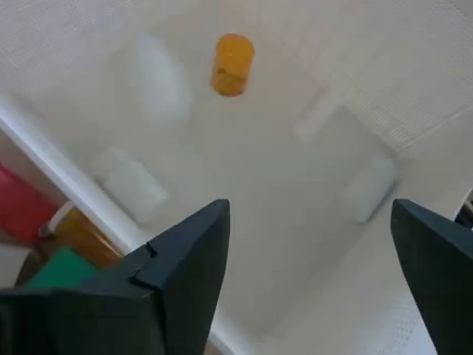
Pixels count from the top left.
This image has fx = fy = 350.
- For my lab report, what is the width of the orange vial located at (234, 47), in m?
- 0.036 m.
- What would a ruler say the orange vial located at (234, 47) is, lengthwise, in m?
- 0.067 m.
